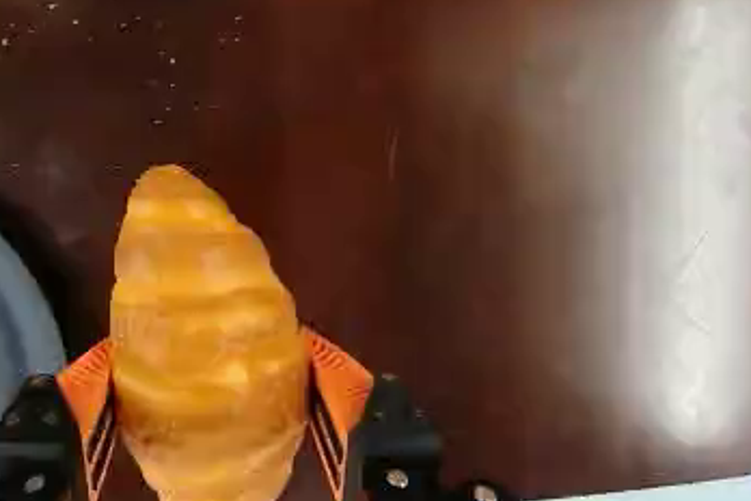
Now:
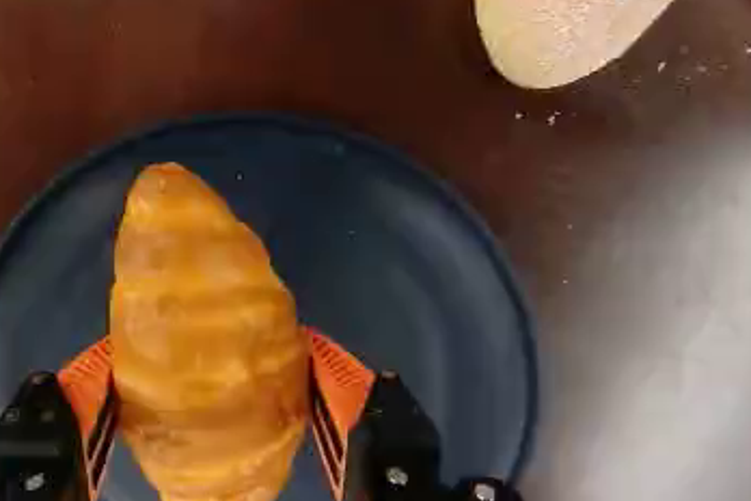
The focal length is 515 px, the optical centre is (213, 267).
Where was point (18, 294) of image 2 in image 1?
out of view
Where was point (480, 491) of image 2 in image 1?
on the gripper
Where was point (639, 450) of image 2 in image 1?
hidden
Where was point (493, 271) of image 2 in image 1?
out of view
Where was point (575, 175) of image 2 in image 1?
out of view
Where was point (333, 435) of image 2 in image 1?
on the gripper
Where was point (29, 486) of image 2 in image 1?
on the gripper
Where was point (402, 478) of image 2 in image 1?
on the gripper
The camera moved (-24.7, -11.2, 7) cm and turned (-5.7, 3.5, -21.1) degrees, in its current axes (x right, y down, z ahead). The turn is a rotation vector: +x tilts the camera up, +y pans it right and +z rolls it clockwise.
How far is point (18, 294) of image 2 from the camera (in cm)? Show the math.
In image 1: out of view, so can't triangulate
Estimated depth ≈ 23.3 cm
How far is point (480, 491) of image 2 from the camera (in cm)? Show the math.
In image 1: it moves with the camera, so can't triangulate
Estimated depth ≈ 12.2 cm
